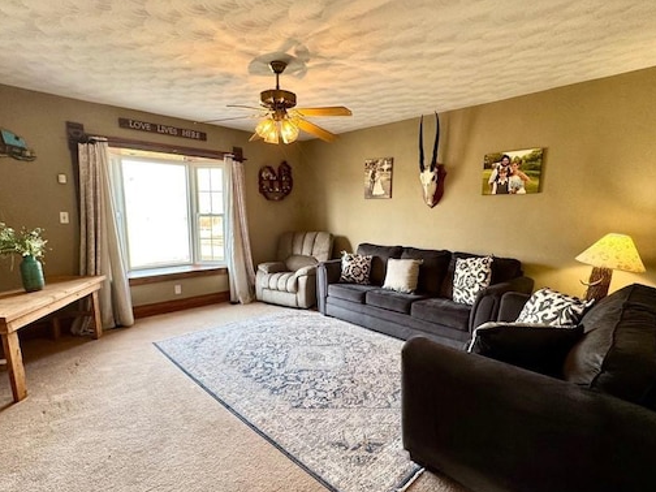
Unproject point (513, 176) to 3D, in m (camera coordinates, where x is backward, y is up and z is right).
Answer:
(-3.59, 0.69, 1.88)

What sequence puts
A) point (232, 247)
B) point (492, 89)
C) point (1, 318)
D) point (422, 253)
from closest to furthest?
point (1, 318) < point (492, 89) < point (422, 253) < point (232, 247)

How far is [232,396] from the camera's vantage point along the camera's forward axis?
7.50 ft

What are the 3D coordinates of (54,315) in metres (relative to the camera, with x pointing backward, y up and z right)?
(-3.26, -0.73, -2.86)

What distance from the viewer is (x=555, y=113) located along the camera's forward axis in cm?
333

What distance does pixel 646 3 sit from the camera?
1.98 meters

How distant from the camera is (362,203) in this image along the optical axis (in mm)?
4932

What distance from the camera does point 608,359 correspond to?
121 cm

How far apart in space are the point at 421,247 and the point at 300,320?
1795 millimetres

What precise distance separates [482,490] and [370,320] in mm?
2283

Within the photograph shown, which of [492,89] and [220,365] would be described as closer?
[220,365]

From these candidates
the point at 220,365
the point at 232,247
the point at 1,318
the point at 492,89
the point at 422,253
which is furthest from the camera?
the point at 232,247

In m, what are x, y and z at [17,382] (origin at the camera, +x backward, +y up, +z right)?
(-2.15, -0.96, -2.18)

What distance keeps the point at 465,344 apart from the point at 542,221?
4.85 feet

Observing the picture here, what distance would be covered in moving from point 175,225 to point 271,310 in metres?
1.83

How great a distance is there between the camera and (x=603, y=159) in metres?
3.11

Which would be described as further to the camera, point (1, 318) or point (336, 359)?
point (336, 359)

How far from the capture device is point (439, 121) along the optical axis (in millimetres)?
4085

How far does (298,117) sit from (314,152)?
8.94 ft

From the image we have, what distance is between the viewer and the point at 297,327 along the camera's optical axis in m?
3.73

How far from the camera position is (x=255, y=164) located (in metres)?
5.10

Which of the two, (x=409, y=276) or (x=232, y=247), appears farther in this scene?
(x=232, y=247)

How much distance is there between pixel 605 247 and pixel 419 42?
211 centimetres
